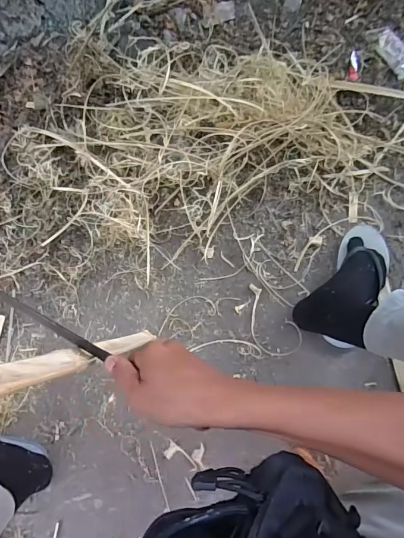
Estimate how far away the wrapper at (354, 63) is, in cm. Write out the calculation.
Edges: (356, 50), (353, 81)
Real span ≈ 7.3 cm
Apparent span = √((356 − 353)² + (81 − 50)²) = 31 px
Focal length ≈ 390 px
Depth = focal length × real span / apparent span = 390 × 7.3 / 31 = 91.8 cm
